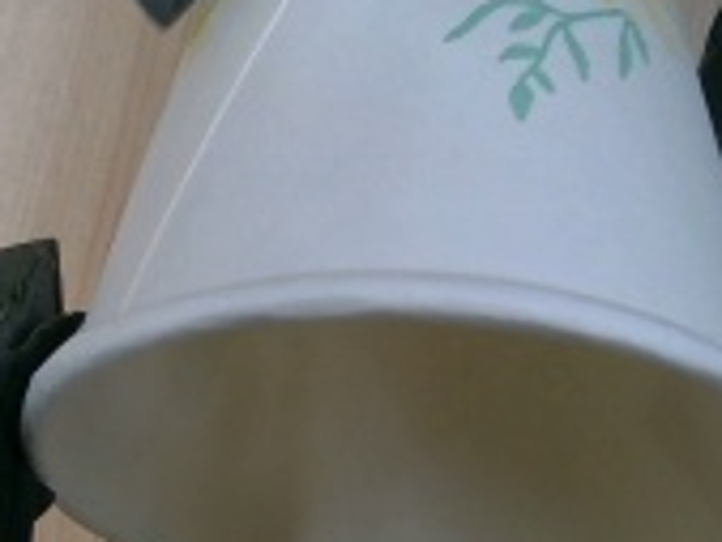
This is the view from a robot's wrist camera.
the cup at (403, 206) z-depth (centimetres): 5.8
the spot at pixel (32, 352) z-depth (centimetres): 7.9
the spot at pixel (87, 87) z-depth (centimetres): 17.1
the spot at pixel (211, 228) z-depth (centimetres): 6.0
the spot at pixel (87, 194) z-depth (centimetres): 16.7
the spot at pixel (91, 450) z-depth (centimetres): 7.3
